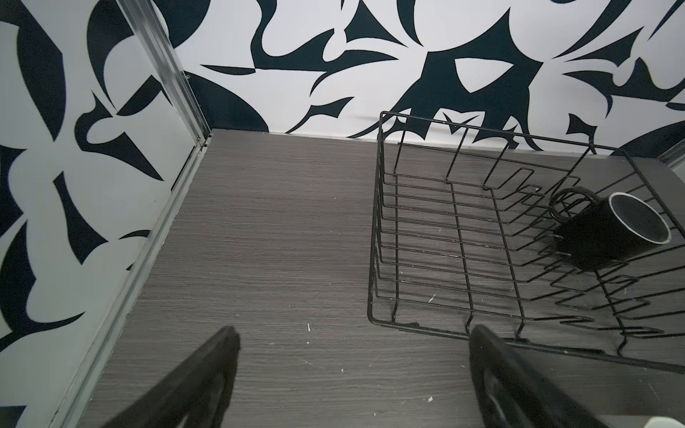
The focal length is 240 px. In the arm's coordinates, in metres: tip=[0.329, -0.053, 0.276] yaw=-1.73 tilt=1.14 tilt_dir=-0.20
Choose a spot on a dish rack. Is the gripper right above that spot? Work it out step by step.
Dish rack: at (467, 265)
Spot straight below the gripper: (332, 384)
Offset right in the picture ~ 0.219 m
Offset up in the picture ~ 0.155 m
Picture right, in the arm's axes = (cos(yaw), sin(yaw)) = (cos(-1.73), sin(-1.73)) = (-0.159, -0.987)
Picture up, in the arm's axes = (-sin(yaw), cos(yaw)) = (0.987, -0.159)
Move = offset right * picture right + offset up * picture up = 0.219 * (-0.159, -0.987) + 0.155 * (0.987, -0.159) = (0.118, -0.241) m
Target = tip + move = (0.329, -0.053) + (0.118, -0.241) = (0.447, -0.294) m
Distance to move = sqrt(0.118**2 + (-0.241)**2) = 0.268 m
Lined up (within 0.02 m)? 0.268 >= 0.02, so no
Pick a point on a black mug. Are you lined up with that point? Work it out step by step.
Black mug: at (619, 228)
Spot straight below the gripper: (332, 384)
Offset right in the picture ~ 0.385 m
Offset up in the picture ~ 0.160 m
Picture right, in the arm's axes = (cos(yaw), sin(yaw)) = (cos(-1.73), sin(-1.73)) = (-0.159, -0.987)
Picture up, in the arm's axes = (-sin(yaw), cos(yaw)) = (0.987, -0.159)
Move = offset right * picture right + offset up * picture up = 0.385 * (-0.159, -0.987) + 0.160 * (0.987, -0.159) = (0.097, -0.405) m
Target = tip + move = (0.329, -0.053) + (0.097, -0.405) = (0.426, -0.458) m
Distance to move = sqrt(0.097**2 + (-0.405)**2) = 0.416 m
Lined up (within 0.02 m)? 0.416 >= 0.02, so no
